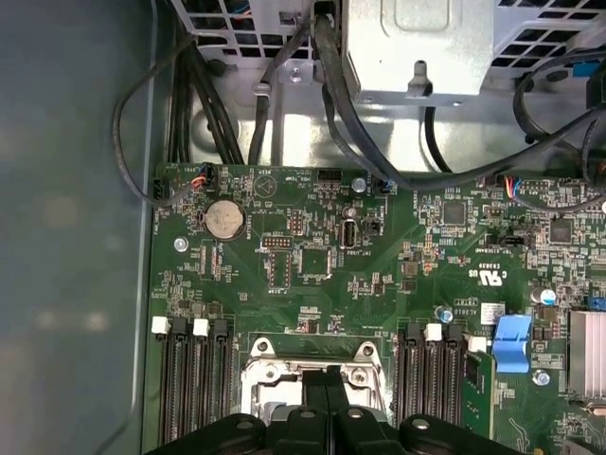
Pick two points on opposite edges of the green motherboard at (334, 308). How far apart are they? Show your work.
Actual size ≈ 22.8 cm
Edge pixels: (150, 307), (575, 310)
Size in the image = √((575 - 150)² + (310 - 307)²) = 425 px
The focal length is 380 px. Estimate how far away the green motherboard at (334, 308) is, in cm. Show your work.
Depth = focal length · actual size / size in the image = 380 · 22.8 / 425 = 20.4 cm
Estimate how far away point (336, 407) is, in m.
0.12
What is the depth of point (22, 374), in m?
0.12
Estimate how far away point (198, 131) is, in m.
0.22
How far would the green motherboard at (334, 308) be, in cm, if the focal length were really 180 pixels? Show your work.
Depth = focal length · actual size / size in the image = 180 · 22.8 / 425 = 9.7 cm
